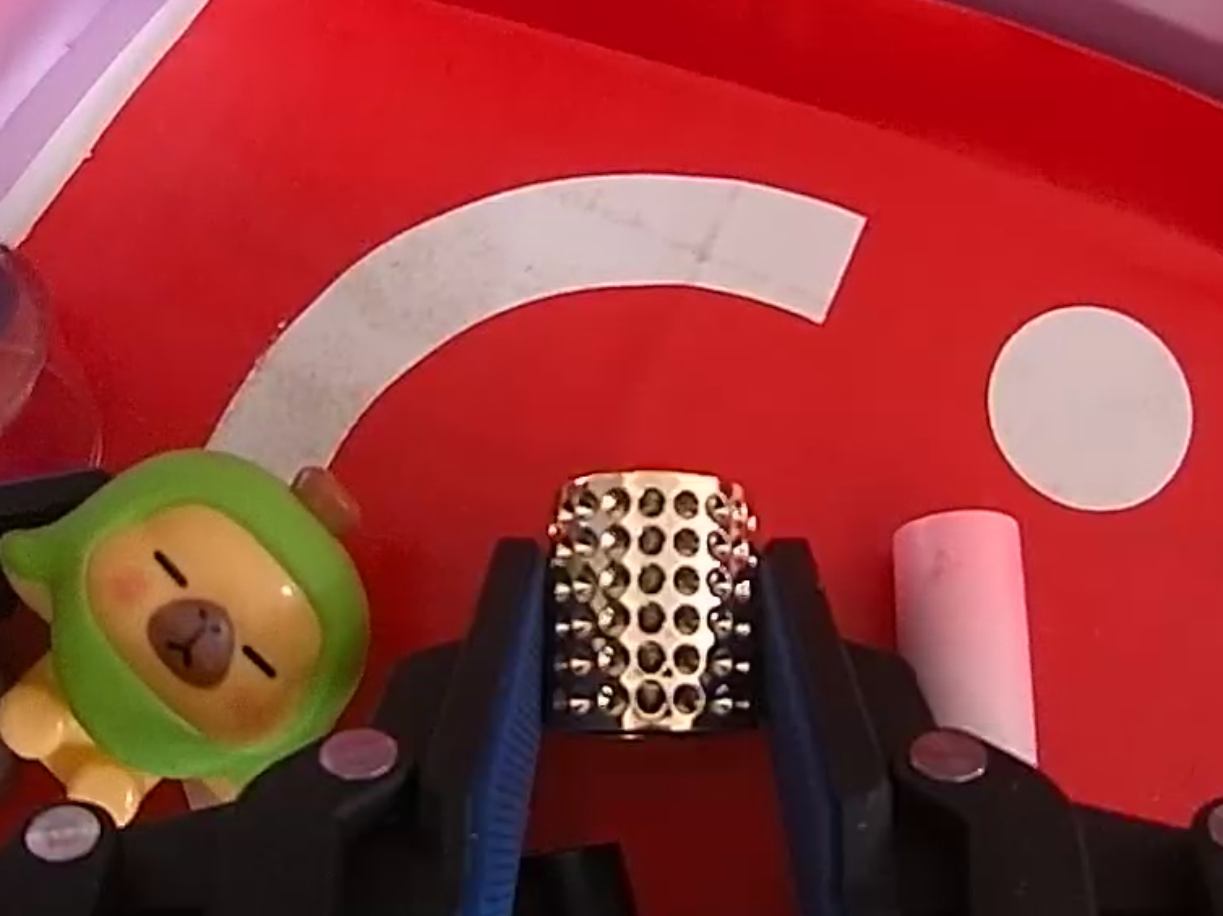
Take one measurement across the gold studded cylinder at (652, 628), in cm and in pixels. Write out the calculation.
True span ≈ 3.0 cm
Edge pixels: (652, 469), (652, 733)
Span in pixels = 733 - 469 = 264 px
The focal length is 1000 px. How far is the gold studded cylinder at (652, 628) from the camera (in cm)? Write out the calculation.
Distance = focal length · true span / span in pixels = 1000 · 3.0 / 264 = 11.4 cm
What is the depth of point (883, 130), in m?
0.153
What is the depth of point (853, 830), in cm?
7.1
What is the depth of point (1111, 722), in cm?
11.3
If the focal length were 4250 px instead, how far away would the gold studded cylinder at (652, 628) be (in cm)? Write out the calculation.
Distance = focal length · true span / span in pixels = 4250 · 3.0 / 264 = 48.3 cm
